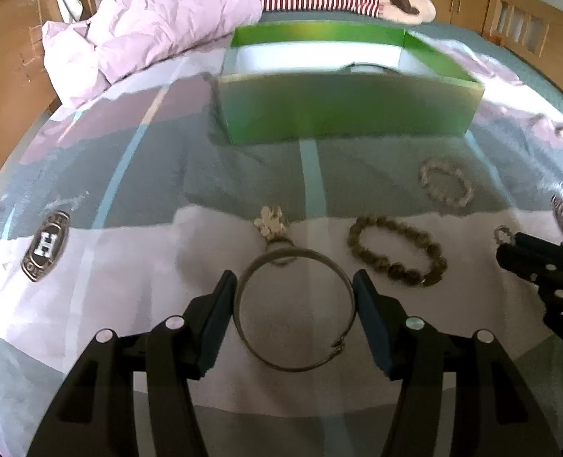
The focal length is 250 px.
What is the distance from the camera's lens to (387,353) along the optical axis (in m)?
0.068

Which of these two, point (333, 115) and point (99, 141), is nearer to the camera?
point (333, 115)

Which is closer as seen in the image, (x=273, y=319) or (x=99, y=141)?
(x=273, y=319)

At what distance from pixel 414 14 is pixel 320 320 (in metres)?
1.035

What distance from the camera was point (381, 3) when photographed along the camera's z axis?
0.591m

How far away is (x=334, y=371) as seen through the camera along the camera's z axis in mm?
125

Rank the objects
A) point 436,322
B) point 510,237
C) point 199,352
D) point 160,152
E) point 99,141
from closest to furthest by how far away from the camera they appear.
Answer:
point 199,352, point 436,322, point 510,237, point 160,152, point 99,141

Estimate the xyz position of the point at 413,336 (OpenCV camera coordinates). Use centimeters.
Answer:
(4.1, 3.5, 6.7)

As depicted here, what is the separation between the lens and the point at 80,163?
235mm

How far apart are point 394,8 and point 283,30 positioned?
0.705m

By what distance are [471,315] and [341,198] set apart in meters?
0.134

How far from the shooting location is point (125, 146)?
24.4 cm

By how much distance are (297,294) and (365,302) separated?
2.35 inches

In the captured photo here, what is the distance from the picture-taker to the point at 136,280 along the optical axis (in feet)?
0.520

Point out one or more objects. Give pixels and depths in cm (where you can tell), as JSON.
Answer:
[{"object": "dark beaded bracelet", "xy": [397, 249]}, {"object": "bed sheet", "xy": [130, 278], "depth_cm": 15.9}, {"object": "thin metal bangle", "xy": [249, 278]}, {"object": "open green box", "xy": [347, 104], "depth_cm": 19.6}, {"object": "flower-topped ring", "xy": [271, 223]}, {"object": "crumpled pink duvet", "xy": [146, 24], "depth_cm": 33.1}]

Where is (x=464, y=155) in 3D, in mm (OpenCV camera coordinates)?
(200, -76, 214)

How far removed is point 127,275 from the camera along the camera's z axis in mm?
160

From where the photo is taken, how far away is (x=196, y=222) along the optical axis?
0.182 m
